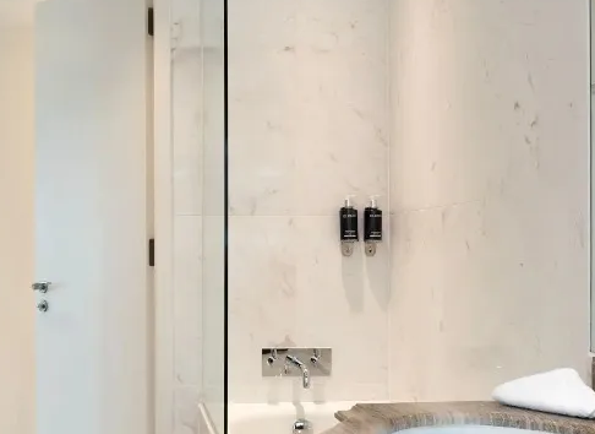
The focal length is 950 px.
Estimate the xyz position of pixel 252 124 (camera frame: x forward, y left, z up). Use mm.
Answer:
(3562, 164, 342)

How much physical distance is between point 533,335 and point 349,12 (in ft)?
5.80

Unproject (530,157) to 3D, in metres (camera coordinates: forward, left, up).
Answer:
(2.22, -0.55, 0.14)

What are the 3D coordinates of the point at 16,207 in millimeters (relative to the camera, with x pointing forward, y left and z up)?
(4741, 1357, 43)

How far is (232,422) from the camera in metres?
3.27

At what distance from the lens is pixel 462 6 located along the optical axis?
8.81ft

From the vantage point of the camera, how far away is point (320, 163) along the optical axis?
140 inches

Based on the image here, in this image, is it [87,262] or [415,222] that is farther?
[87,262]

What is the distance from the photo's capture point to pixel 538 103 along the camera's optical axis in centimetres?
219

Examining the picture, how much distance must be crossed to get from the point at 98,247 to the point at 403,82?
1.35 metres

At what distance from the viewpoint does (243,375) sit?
3505mm

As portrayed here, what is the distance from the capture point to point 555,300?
6.94ft

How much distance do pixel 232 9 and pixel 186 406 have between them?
1475 millimetres

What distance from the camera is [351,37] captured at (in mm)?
3581

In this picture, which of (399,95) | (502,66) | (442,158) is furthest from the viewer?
(399,95)

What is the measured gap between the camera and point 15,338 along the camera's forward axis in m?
4.73

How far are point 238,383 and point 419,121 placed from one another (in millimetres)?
1170

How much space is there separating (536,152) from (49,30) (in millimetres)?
2441

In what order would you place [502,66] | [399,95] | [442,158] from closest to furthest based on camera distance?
[502,66]
[442,158]
[399,95]

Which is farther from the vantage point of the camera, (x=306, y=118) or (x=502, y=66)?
(x=306, y=118)

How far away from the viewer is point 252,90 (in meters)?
3.56

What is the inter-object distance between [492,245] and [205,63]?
1142 mm
